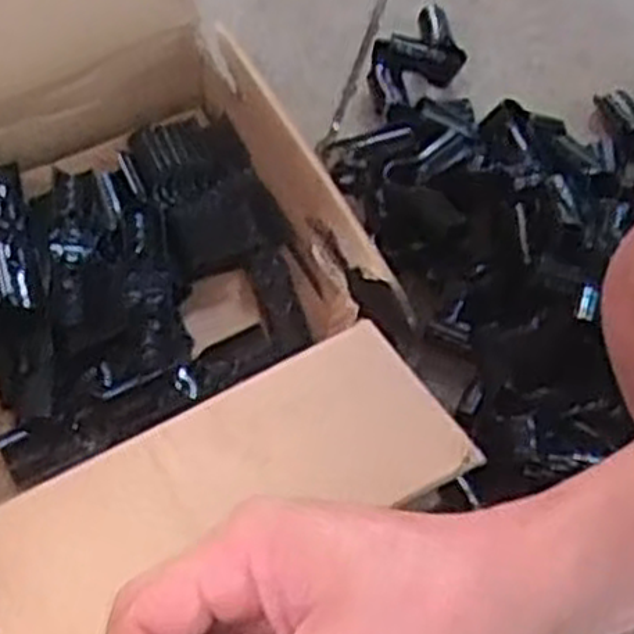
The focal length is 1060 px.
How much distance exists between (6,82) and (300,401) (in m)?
0.357

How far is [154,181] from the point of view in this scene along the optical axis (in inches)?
33.26

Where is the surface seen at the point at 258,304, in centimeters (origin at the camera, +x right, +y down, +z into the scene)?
(-4.5, -1.0, 81.0)

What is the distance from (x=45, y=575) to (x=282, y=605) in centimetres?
34.9

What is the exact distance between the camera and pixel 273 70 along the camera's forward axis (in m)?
1.020

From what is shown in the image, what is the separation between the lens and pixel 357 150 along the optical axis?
884 mm

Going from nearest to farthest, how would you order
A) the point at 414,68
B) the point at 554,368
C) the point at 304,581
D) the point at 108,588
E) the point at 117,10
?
the point at 304,581 → the point at 108,588 → the point at 554,368 → the point at 117,10 → the point at 414,68

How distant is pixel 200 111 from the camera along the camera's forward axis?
0.908 m

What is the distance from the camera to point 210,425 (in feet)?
2.188

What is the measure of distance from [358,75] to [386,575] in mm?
771

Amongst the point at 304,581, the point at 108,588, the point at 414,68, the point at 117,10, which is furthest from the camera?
the point at 414,68

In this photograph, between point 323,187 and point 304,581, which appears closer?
point 304,581

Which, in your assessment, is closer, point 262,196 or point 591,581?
point 591,581

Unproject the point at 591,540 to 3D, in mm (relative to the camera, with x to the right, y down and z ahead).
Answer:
(81, 66, 314)

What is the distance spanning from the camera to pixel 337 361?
683 millimetres

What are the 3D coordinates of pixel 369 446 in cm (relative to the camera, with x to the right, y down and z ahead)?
(3.2, 8.0, 65.2)

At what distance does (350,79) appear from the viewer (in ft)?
3.332

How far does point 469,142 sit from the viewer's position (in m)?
0.880

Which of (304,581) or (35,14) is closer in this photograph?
(304,581)

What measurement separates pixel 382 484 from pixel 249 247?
274mm

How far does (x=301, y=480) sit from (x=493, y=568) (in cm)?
35.1

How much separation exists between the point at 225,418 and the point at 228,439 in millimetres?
14

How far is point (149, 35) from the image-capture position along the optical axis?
0.862 metres
